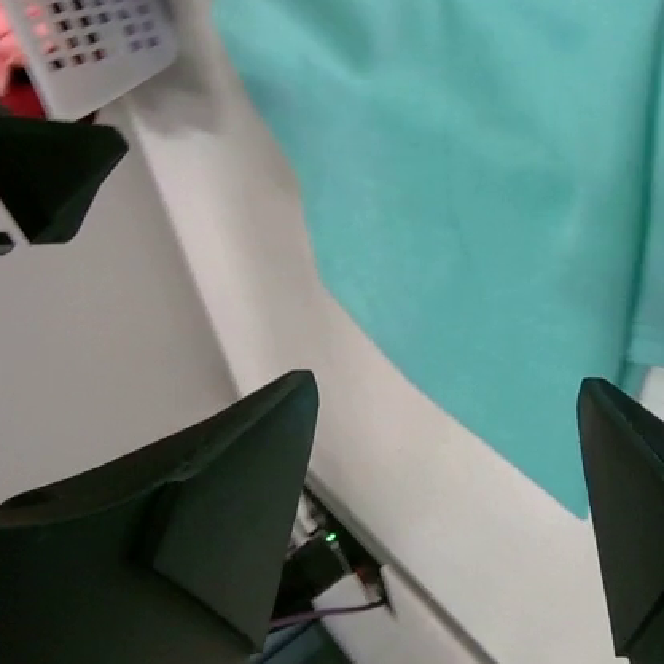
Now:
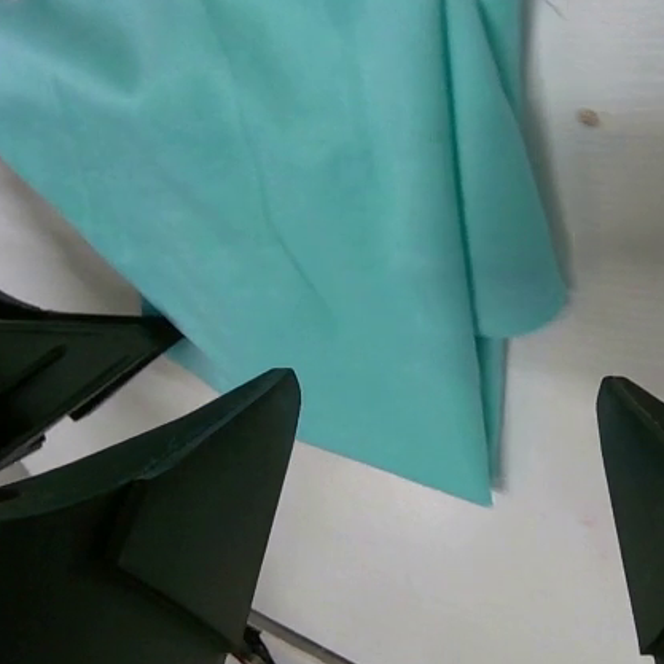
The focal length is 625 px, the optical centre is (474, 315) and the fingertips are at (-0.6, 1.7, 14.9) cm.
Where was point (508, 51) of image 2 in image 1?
out of view
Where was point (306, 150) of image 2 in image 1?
[501, 154]
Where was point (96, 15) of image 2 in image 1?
[348, 0]
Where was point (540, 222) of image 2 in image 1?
out of view
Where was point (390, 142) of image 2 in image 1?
[582, 163]
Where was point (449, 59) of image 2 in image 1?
[656, 101]
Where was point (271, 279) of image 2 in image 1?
[439, 257]
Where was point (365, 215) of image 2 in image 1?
[540, 224]
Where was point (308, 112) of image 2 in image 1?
[512, 120]
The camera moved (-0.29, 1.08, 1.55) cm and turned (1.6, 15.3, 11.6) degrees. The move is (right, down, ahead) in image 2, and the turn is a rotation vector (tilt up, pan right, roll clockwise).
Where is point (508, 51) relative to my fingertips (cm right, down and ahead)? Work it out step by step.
Same point in image 1: out of view, so can't triangulate
Depth ≈ 17.3 cm
Right of the camera = (x - centre x) × depth / focal length = (508 - 474) × 17.3 / 625 = 0.9 cm
Down from the camera = (y - centre y) × depth / focal length = (51 - 315) × 17.3 / 625 = -7.3 cm
From the fingertips = (right, down, depth) - fingertips = (0.9, -7.3, 17.3) - (-0.6, 1.7, 14.9) = (1.5, -9.0, 2.4) cm
Between the fingers? no
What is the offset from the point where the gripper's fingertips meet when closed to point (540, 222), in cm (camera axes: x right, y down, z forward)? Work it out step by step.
Same point in image 1: out of view, so can't triangulate
Depth ≈ 19.9 cm
Right of the camera = (x - centre x) × depth / focal length = (540 - 474) × 19.9 / 625 = 2.1 cm
Down from the camera = (y - centre y) × depth / focal length = (222 - 315) × 19.9 / 625 = -3.0 cm
From the fingertips = (right, down, depth) - fingertips = (2.1, -3.0, 19.9) - (-0.6, 1.7, 14.9) = (2.7, -4.7, 5.0) cm
Between the fingers? no
